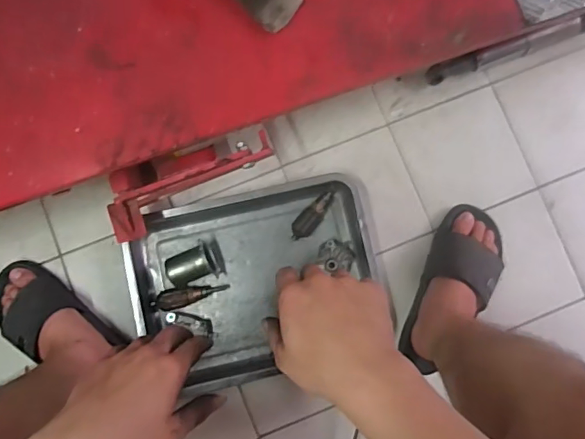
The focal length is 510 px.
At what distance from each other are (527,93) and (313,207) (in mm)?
472

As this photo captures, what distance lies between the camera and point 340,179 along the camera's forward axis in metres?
0.847

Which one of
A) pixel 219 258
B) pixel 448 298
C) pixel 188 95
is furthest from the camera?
pixel 219 258

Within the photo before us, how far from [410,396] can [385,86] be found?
662 millimetres

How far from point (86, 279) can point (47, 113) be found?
29.6 cm

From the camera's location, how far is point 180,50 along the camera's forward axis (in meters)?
0.709

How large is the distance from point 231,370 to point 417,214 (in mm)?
415

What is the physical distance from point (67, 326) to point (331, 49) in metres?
0.570

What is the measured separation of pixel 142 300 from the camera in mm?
842

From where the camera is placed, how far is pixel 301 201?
2.905 ft

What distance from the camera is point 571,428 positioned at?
367 mm

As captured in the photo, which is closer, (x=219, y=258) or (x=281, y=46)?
(x=281, y=46)

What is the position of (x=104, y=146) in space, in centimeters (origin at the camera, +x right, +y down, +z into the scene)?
(-25.6, -10.0, 69.2)

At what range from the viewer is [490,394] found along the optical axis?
0.494 m

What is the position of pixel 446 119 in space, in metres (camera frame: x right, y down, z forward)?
(0.271, -0.178, 0.894)

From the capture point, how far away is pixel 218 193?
0.889m

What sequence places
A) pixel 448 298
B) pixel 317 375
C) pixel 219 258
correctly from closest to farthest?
1. pixel 317 375
2. pixel 448 298
3. pixel 219 258

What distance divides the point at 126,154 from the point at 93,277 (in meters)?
0.284

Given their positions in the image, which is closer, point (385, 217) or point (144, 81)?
point (144, 81)

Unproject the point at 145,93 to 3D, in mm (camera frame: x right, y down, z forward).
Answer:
(-204, -176, 702)

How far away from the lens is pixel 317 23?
0.727 m

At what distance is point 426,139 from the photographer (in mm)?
896

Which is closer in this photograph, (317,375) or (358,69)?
(317,375)
